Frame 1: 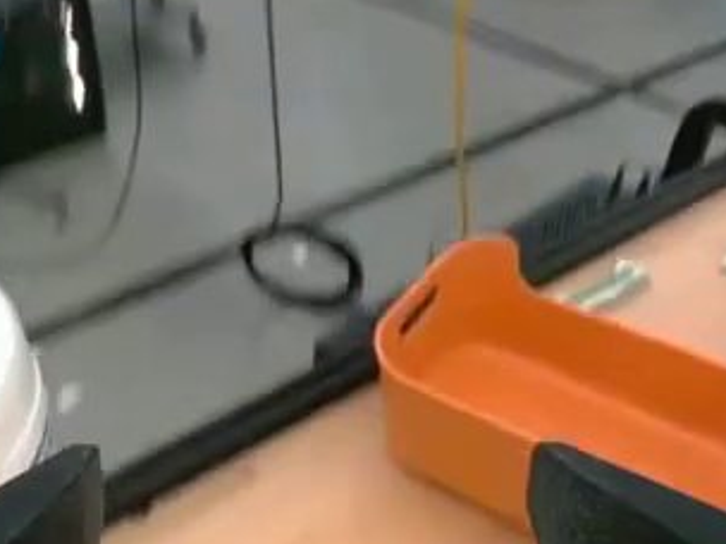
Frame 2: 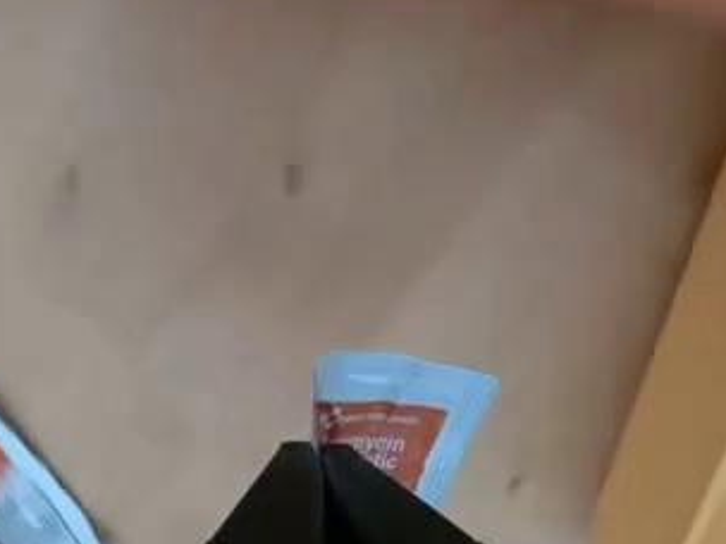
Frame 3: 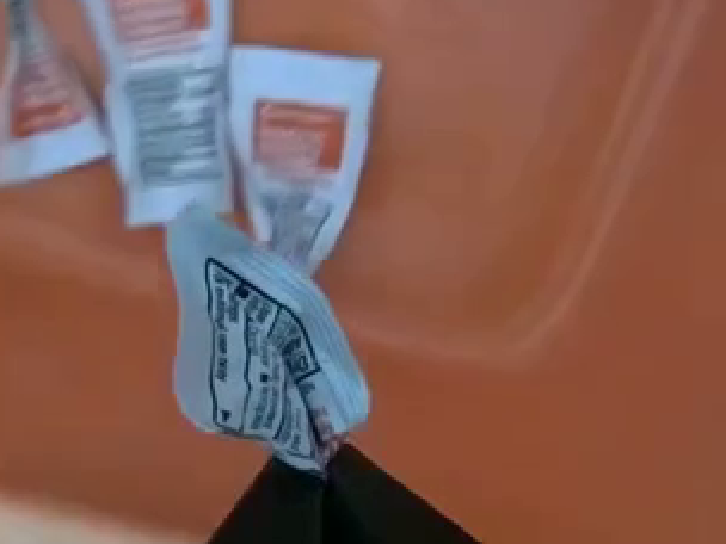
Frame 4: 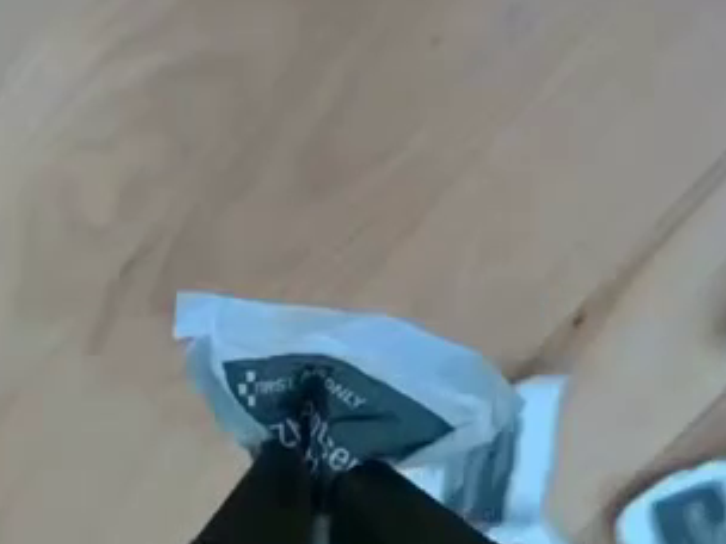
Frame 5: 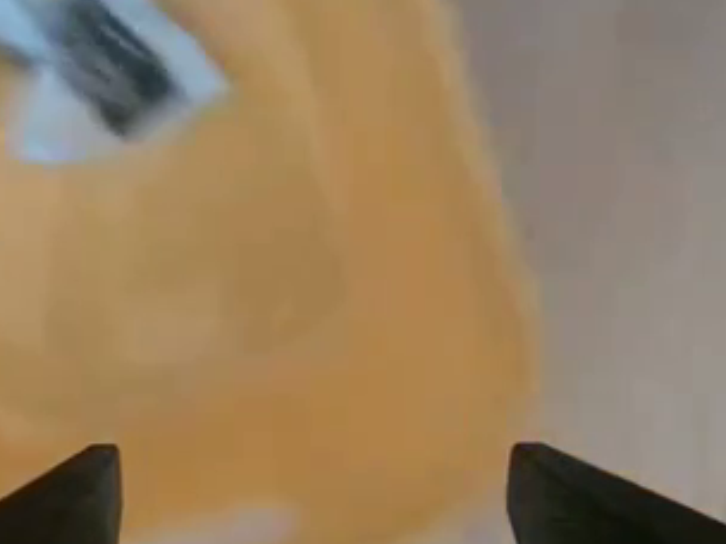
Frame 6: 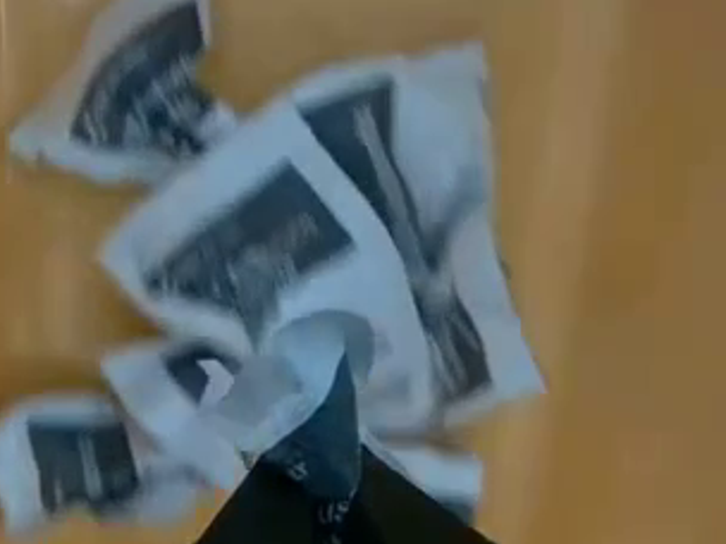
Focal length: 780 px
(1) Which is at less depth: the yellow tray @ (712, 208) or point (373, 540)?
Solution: point (373, 540)
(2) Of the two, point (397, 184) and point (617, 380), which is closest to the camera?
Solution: point (397, 184)
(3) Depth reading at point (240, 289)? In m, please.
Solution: 0.13
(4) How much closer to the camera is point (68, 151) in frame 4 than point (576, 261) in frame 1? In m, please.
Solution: 0.42
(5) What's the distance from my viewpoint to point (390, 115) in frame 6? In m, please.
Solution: 0.13
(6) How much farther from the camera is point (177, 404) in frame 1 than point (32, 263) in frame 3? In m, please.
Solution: 1.46
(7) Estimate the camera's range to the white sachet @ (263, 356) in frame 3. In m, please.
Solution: 0.10
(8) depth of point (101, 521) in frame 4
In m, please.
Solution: 0.19
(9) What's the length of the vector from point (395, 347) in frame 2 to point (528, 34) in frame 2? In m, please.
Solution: 0.08
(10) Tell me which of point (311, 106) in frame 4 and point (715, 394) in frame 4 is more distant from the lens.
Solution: point (715, 394) in frame 4
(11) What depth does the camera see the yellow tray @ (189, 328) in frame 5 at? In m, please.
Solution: 0.19
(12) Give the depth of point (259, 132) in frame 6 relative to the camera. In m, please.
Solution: 0.13
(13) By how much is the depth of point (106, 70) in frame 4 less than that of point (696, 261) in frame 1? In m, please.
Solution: 0.45
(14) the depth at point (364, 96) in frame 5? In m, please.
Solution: 0.18
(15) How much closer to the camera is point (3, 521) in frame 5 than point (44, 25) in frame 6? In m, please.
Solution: 0.05
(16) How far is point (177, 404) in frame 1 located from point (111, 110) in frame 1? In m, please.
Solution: 1.47
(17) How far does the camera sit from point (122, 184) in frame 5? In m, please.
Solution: 0.18
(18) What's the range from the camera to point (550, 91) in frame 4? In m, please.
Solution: 0.18
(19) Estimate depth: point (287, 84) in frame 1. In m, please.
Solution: 3.02
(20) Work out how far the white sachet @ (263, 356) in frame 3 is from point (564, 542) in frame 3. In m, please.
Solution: 0.08
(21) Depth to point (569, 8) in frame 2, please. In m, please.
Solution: 0.18
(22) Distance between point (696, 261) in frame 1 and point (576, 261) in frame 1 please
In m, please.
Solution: 0.10
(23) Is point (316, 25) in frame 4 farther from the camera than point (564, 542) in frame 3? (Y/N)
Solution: Y
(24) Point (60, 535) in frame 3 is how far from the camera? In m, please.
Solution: 0.20
